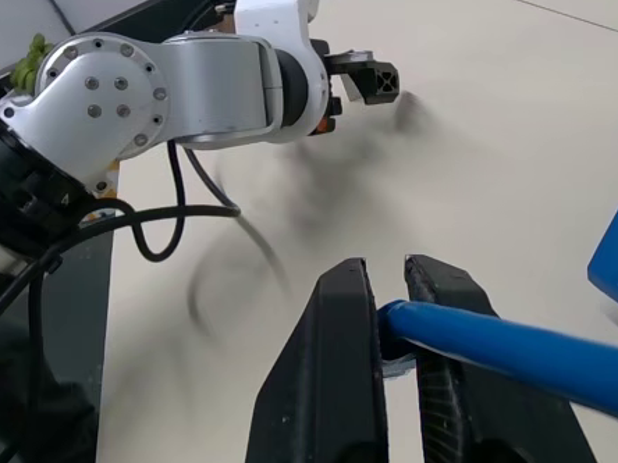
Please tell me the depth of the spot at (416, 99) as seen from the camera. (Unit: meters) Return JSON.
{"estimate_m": 0.398}
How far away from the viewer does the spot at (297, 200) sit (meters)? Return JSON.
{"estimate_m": 0.363}
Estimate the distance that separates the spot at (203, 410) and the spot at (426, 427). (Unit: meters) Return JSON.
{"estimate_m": 0.207}
